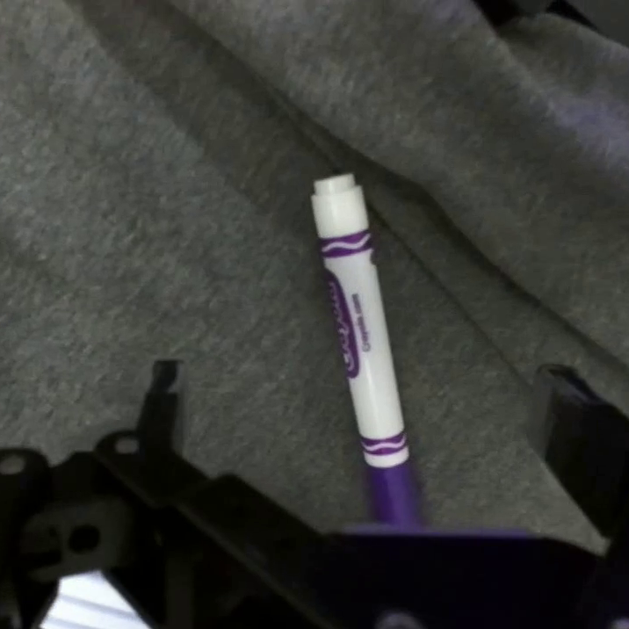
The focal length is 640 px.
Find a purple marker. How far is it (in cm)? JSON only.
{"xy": [370, 358], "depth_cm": 20.3}
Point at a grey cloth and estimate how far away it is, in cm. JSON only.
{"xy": [77, 217], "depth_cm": 19.7}
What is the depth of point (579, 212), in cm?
18.1
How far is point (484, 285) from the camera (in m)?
0.20
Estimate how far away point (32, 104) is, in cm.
18.8
